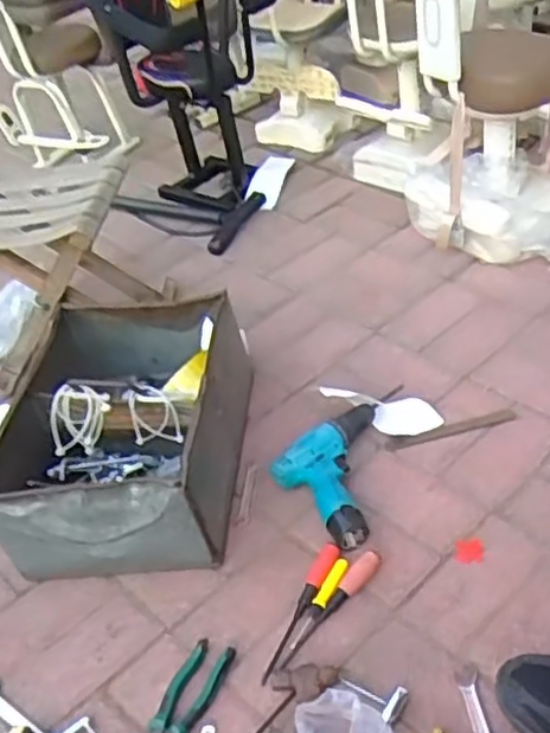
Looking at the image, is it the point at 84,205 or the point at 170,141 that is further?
the point at 170,141

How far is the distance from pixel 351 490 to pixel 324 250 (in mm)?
638

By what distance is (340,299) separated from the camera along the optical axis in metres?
1.38

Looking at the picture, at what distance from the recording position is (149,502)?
3.016 feet

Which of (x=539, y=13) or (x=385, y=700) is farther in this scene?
(x=539, y=13)

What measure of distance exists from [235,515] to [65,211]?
560 mm

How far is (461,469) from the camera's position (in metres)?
1.04

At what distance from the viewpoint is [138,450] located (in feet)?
3.65

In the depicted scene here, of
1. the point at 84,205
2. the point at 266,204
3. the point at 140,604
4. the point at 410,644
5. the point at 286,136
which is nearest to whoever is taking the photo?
the point at 410,644

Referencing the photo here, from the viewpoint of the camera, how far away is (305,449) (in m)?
1.07

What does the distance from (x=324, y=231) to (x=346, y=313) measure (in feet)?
0.97

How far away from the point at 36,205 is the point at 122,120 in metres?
0.84

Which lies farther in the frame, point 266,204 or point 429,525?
point 266,204

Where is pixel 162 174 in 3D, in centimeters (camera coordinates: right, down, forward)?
(-25.4, -45.0, 194.0)

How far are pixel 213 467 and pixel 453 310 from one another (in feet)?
1.82

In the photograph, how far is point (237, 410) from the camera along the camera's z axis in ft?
3.76

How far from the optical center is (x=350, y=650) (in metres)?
0.86

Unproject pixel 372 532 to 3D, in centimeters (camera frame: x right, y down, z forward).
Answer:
(13.1, 22.1, 97.1)

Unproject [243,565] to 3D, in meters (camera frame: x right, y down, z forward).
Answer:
(-0.039, 0.265, 0.987)

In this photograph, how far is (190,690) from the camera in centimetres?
85.4

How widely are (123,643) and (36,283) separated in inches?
24.65

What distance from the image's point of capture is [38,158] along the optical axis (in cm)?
199.0

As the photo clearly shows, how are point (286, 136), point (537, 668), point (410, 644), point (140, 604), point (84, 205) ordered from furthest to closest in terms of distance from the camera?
point (286, 136) → point (84, 205) → point (140, 604) → point (410, 644) → point (537, 668)
